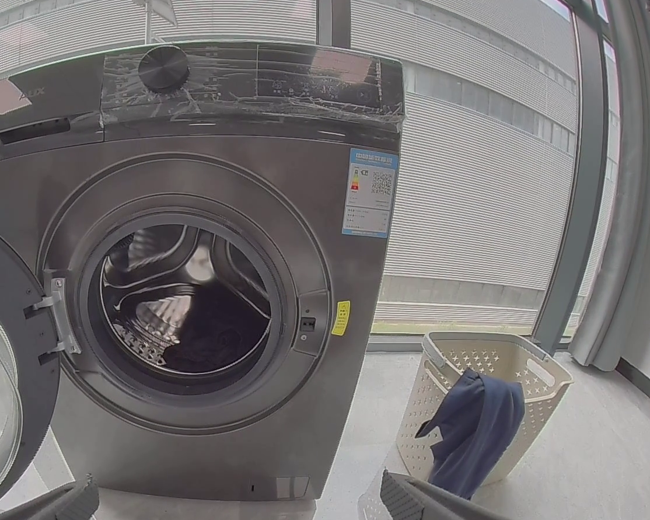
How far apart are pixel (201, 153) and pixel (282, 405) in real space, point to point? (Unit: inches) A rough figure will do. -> 16 inches
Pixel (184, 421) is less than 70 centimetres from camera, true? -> Yep
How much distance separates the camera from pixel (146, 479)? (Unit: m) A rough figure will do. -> 0.44 metres
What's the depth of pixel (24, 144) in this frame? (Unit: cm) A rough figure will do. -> 27 centimetres
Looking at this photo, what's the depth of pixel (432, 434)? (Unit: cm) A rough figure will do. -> 65 centimetres
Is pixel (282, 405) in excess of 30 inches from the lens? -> Nope
